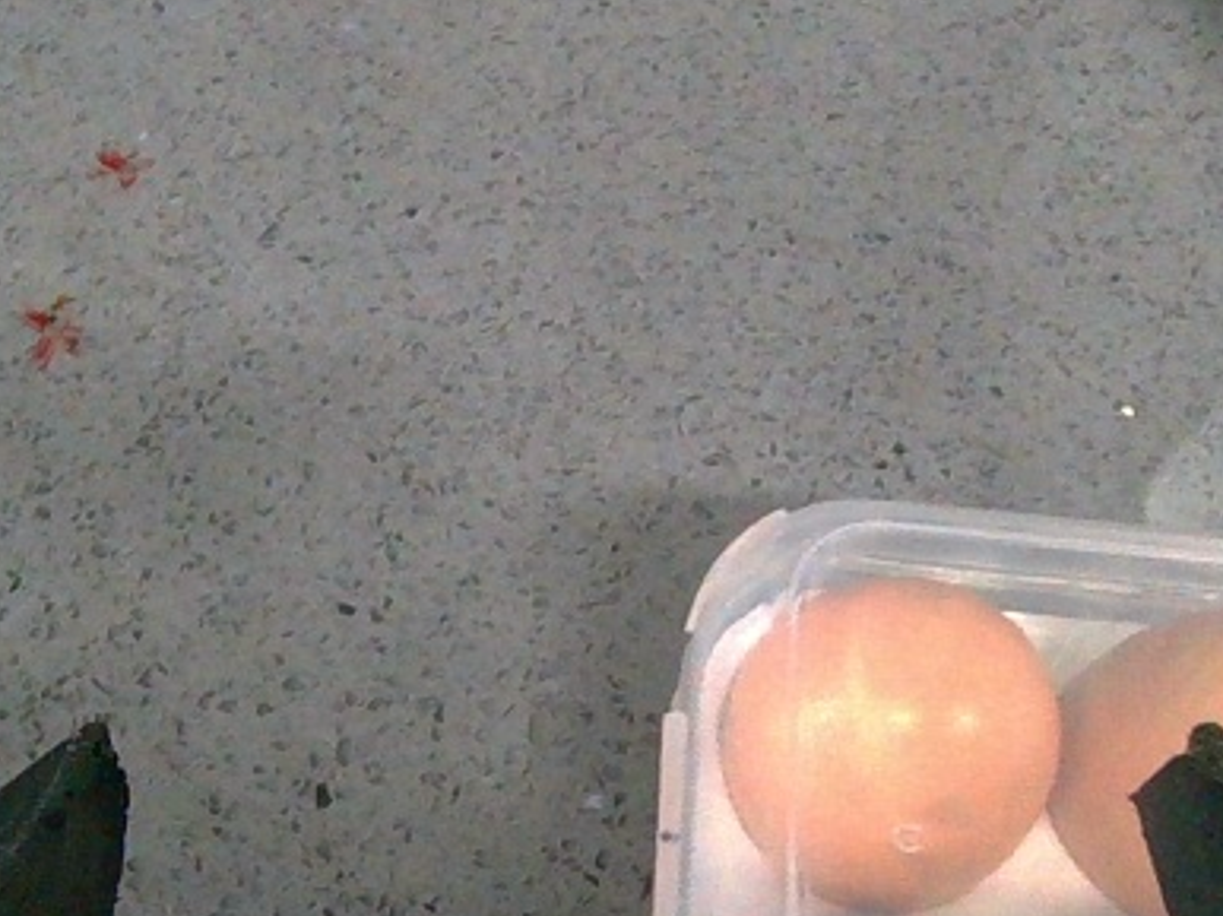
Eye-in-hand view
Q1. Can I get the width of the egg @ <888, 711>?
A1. 3.8 centimetres

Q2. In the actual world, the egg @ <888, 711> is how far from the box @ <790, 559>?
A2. 2.2 centimetres

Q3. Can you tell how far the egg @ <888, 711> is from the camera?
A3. 14.5 centimetres

